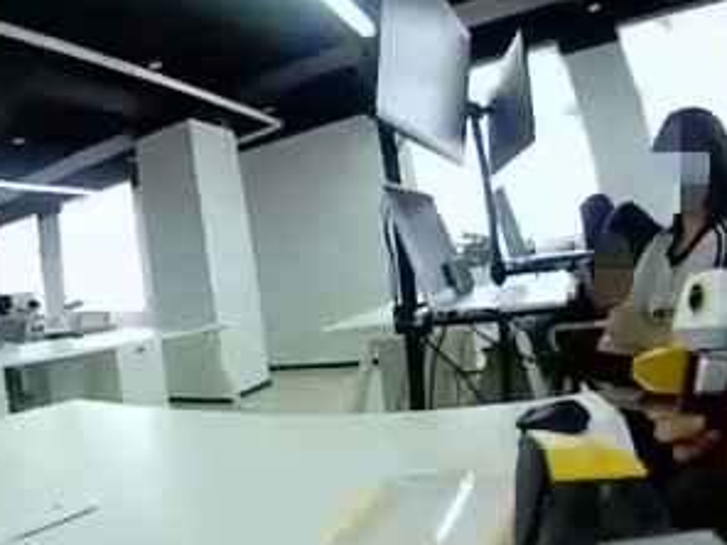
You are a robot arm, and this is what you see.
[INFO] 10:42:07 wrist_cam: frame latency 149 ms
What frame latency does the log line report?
149 ms
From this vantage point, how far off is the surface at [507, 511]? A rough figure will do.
44cm
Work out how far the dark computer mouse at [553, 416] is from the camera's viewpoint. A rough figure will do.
61cm
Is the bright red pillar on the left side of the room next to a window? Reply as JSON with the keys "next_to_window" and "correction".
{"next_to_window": true, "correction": "The pillar is white, not bright red."}
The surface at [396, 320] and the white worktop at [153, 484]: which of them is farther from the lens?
the surface at [396, 320]
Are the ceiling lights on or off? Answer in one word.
On
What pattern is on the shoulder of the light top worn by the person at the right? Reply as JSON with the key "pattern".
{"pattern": "dark stripes"}
